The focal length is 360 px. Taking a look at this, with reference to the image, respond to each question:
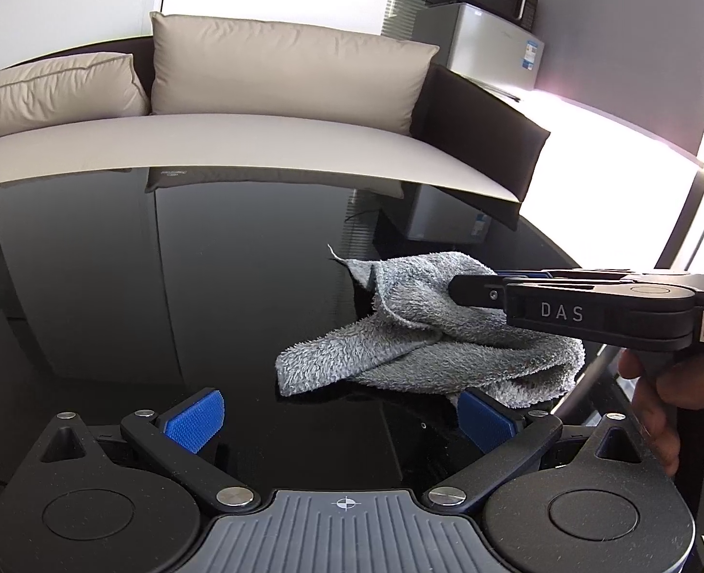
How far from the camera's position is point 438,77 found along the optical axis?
121.2 centimetres

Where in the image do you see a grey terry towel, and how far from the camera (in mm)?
[422, 335], 209 mm

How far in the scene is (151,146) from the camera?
2.108 ft

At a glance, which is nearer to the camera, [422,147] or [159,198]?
[159,198]

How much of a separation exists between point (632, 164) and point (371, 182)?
1175 mm

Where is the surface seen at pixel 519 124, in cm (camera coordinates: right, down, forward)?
(45.0, -44.1, 83.4)

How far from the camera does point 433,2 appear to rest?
53.45 inches

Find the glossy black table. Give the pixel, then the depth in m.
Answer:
(167, 281), 0.247 m

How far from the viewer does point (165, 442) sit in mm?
77

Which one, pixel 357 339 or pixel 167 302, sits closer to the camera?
pixel 357 339

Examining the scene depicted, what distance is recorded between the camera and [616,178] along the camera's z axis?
1.08 m

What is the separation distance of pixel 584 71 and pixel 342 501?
5.650 ft

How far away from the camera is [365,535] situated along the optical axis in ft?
0.17

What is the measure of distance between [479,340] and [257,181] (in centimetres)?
35.0

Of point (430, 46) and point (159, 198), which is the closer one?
point (159, 198)

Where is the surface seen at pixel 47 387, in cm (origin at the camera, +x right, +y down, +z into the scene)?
(-17.8, 5.6, 15.0)

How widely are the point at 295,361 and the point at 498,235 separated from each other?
0.35 m

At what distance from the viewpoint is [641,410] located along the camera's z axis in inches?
5.43

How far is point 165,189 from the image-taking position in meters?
0.39
